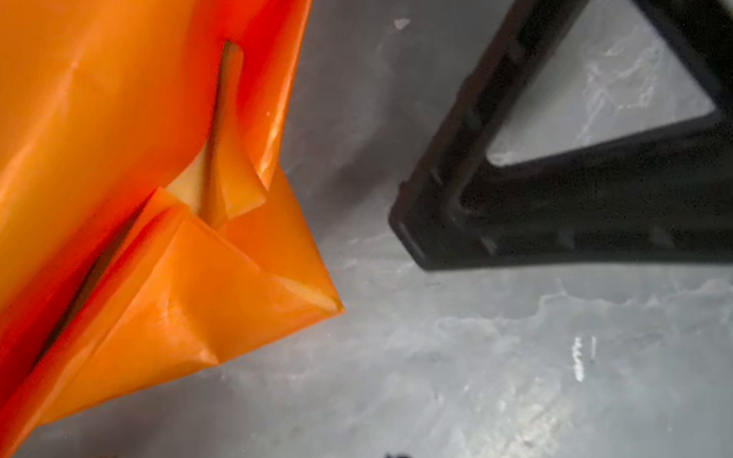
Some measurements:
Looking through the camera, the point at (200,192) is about 15.4 centimetres away.
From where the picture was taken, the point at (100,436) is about 14.2 centimetres away.
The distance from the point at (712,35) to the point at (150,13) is 8.6 centimetres.
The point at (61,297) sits 11.0 centimetres from the camera.
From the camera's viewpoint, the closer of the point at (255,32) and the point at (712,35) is the point at (712,35).
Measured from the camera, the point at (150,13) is 9.5 centimetres away.
